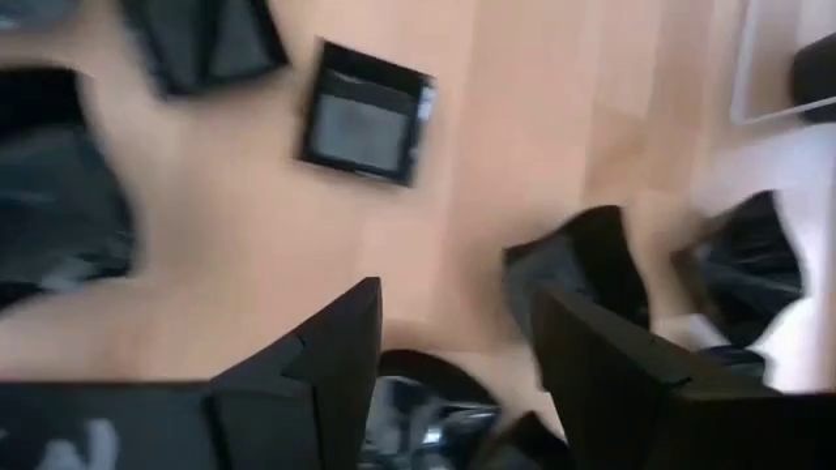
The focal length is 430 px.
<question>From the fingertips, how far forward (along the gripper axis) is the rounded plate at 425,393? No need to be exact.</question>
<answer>8 centimetres</answer>
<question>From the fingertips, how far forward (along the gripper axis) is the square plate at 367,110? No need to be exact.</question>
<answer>13 centimetres</answer>
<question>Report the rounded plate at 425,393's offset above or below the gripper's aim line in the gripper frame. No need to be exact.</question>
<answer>Down by 9 centimetres</answer>
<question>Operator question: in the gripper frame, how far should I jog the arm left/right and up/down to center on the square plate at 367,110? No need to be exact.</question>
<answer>Left by 4 centimetres and up by 4 centimetres</answer>
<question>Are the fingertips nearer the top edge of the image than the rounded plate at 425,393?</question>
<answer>Yes</answer>
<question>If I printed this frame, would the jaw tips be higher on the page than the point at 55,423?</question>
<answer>Yes</answer>
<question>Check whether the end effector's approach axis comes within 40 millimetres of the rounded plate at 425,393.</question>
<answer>No</answer>
